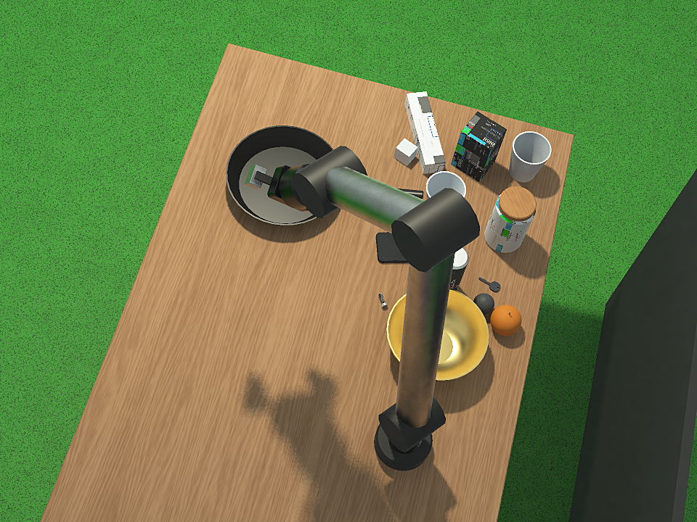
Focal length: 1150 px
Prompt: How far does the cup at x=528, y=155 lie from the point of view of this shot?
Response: ~2.47 m.

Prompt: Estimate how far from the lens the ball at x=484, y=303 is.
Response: ~2.27 m.

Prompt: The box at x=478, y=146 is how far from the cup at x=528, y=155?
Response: ~0.16 m.

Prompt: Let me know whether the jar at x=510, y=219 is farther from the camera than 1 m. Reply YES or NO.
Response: YES.

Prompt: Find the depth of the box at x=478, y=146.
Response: ~2.35 m.

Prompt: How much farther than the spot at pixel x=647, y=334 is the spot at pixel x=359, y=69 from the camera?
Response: ~0.88 m.

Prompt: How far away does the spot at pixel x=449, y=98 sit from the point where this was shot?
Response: ~3.43 m.

